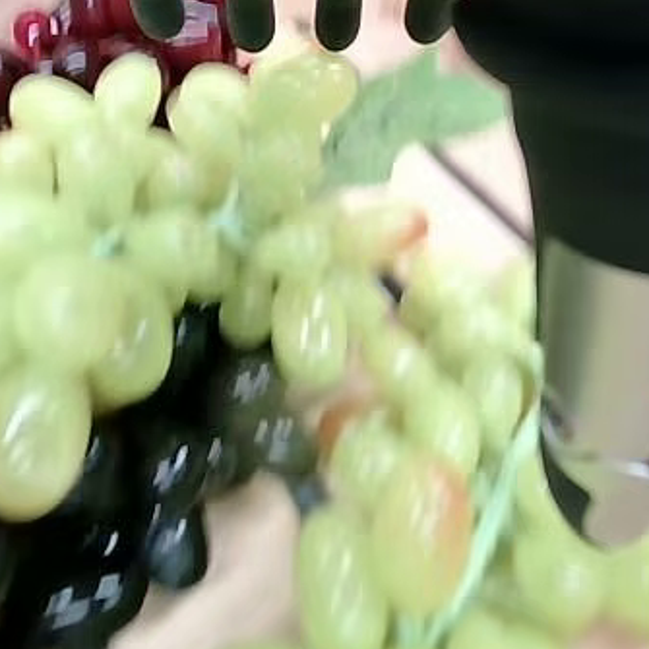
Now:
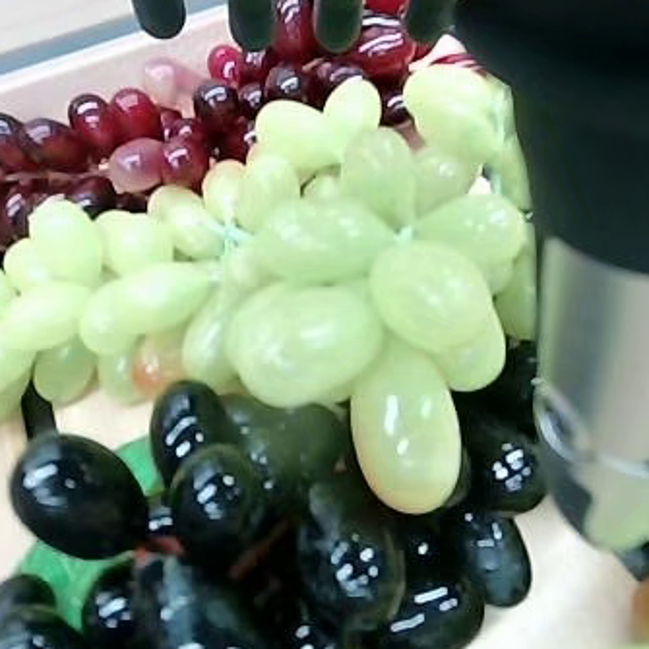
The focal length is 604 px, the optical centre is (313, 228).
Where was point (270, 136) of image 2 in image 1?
[24, 117]
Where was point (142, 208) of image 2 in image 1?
out of view
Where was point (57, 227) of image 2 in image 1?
out of view
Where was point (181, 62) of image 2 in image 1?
out of view
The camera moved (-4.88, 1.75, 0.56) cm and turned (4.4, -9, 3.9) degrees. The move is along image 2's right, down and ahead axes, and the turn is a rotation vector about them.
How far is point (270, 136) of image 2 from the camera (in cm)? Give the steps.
Same point in image 1: (24, 117)
Lens distortion: small
Corrected for the turn = (24, 117) rotated by (-4.4, 9, -3.9) degrees = (131, 185)
Disparity in x = 131 - 270 = -139 px
Pixels from centre = 131 - 313 = -182 px
Depth = (focal length * move right - pixels from centre * move ahead) / disparity = (604 * (-4.88) - (-182) * 0.56) / (-139) = (-2947.52 - (-101.92)) / (-139) = -2845.6 / (-139) = 20.5 cm
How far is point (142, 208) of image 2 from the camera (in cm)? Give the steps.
Same point in image 1: out of view, so can't triangulate
Depth ~ 24.0 cm
